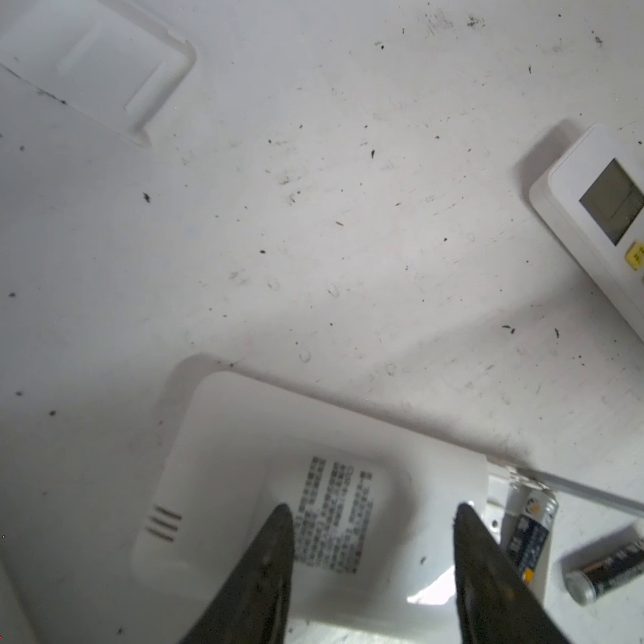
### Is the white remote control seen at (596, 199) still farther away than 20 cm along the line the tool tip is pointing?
no

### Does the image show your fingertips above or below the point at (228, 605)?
above

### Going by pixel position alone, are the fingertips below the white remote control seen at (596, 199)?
yes

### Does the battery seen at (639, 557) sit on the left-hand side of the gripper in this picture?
no

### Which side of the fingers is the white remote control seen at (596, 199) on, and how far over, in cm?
10.0 cm right

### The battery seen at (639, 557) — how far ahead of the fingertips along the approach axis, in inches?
0.9 in

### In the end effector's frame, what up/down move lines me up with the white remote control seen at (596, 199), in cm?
5.8 cm up

